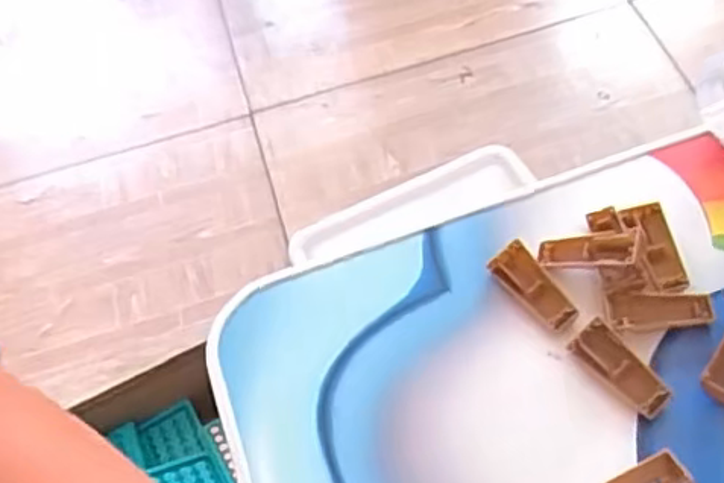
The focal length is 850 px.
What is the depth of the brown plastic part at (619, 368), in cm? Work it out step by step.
Edges: (581, 330), (661, 410)
Real size: about 5.1 cm
Size in the image = sqrt((661 - 581)^2 + (410 - 330)^2) = 113 px
Distance = focal length * real size / size in the image = 850 * 5.1 / 113 = 38.4 cm
